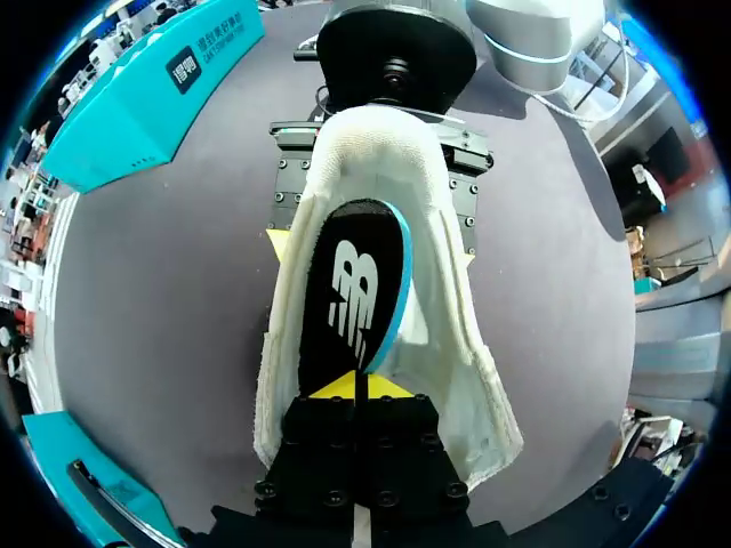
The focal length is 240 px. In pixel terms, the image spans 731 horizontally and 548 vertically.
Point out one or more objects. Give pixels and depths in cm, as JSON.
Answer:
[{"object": "insole", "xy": [355, 287], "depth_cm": 10.5}]

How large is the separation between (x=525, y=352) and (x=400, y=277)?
0.154 metres

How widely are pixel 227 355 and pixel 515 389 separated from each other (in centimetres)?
23.6

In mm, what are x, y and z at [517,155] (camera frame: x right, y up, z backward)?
(173, 139, -203)

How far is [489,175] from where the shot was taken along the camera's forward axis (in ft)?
0.639

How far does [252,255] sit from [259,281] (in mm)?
22

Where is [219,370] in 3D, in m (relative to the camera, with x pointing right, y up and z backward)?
(-0.112, -0.071, -0.155)

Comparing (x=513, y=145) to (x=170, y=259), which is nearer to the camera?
(x=170, y=259)

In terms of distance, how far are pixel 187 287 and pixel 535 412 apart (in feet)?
1.079

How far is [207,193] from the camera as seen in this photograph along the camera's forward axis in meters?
0.182

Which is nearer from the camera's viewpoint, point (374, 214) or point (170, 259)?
point (374, 214)

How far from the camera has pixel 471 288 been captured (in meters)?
0.174

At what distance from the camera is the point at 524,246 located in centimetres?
18.3

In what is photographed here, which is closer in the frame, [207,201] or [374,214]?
[374,214]

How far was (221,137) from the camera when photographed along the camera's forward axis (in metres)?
0.195

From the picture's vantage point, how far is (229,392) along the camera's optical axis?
0.500 ft

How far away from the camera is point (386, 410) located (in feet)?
0.259

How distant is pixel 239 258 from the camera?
0.172 metres
